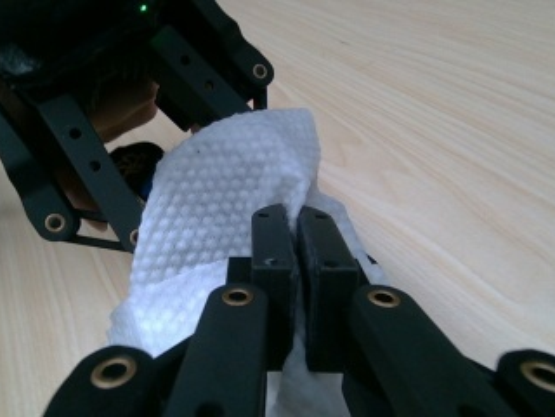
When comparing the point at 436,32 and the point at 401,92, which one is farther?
the point at 436,32

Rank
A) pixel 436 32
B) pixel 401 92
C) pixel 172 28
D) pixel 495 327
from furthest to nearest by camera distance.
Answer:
pixel 436 32
pixel 401 92
pixel 495 327
pixel 172 28

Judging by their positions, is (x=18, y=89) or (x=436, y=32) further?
(x=436, y=32)

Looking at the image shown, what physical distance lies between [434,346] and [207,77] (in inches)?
3.80

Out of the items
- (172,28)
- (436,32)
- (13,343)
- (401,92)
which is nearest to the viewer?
(172,28)

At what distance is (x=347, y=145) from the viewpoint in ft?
0.814

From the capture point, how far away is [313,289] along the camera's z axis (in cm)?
7.5

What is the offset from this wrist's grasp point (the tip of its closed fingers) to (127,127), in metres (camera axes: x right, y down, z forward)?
(-0.067, -0.042, 0.048)

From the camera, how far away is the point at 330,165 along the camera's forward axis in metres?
0.238

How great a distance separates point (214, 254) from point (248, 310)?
3.2 centimetres

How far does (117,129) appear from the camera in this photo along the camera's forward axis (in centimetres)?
15.8

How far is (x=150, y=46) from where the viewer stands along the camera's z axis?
111 millimetres

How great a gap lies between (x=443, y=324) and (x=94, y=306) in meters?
0.168

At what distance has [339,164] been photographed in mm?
238

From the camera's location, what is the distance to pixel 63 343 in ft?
0.588

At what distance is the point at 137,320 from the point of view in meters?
0.088

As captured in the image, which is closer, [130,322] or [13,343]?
[130,322]

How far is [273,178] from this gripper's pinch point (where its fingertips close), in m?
0.022

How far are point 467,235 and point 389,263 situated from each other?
0.041 meters

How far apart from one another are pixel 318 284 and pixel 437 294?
0.120 meters

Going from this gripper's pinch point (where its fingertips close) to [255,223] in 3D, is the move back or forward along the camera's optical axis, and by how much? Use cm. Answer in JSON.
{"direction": "back", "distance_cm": 2.5}

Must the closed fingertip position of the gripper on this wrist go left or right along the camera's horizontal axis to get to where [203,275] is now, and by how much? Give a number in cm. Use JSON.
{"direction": "left", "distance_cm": 1.9}

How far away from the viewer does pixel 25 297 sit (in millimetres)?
200

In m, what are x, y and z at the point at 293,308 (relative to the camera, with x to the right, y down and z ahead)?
(0.003, 0.020, 0.076)

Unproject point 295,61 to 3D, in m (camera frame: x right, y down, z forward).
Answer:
(0.015, -0.129, 0.333)

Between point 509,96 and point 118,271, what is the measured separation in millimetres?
269

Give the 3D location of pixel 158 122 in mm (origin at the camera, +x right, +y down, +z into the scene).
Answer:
(-96, -69, 298)
